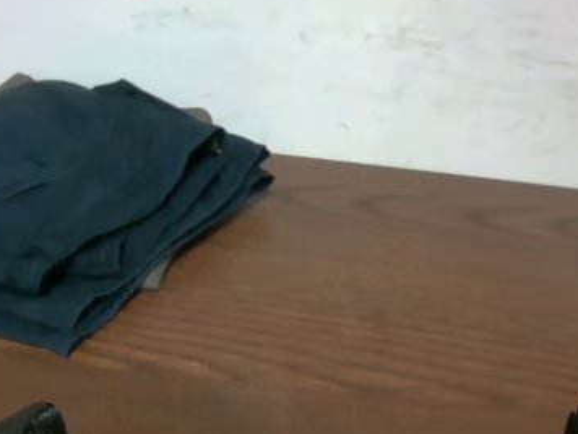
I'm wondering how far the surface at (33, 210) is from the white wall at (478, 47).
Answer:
Around 444 mm.
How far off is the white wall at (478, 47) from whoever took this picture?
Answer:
Around 543 mm.
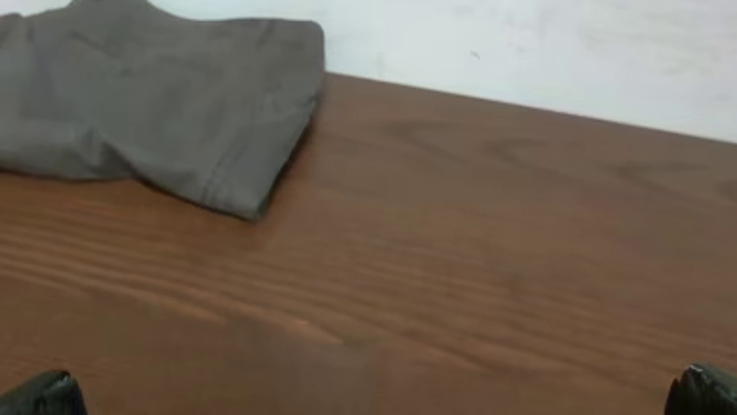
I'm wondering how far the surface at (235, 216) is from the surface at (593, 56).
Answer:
Around 370 mm.
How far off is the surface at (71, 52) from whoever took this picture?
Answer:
Around 490 mm.
